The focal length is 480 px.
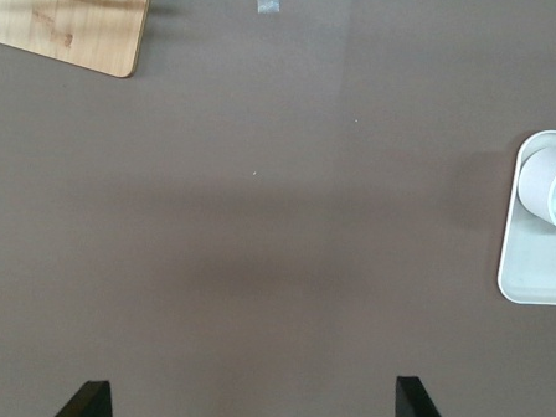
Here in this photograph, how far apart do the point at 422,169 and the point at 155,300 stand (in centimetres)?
37.0

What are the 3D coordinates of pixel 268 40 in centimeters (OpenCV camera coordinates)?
(-1.0, -18.8, 53.7)

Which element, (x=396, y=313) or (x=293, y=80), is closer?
(x=293, y=80)

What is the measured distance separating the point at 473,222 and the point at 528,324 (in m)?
0.16

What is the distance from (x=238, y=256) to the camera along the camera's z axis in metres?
0.60

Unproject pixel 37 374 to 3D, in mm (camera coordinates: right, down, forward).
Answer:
(-320, 221, 644)

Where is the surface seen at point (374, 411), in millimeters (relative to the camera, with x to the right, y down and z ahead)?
(132, 278, 654)

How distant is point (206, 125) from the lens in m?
0.56

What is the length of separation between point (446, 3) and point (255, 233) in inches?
13.50

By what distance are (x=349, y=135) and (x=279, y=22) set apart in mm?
149

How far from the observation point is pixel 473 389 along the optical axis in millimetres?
645

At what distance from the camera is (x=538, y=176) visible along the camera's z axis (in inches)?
20.68

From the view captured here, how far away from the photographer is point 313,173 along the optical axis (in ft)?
1.88

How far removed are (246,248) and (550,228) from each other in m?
0.38

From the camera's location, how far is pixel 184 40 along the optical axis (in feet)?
1.77

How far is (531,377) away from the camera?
25.20 inches

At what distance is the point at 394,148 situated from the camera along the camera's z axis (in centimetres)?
56.6

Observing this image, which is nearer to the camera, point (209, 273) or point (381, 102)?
point (381, 102)

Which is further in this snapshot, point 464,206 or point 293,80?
point 464,206

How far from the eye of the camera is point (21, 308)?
2.034 ft

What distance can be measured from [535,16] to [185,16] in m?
0.39
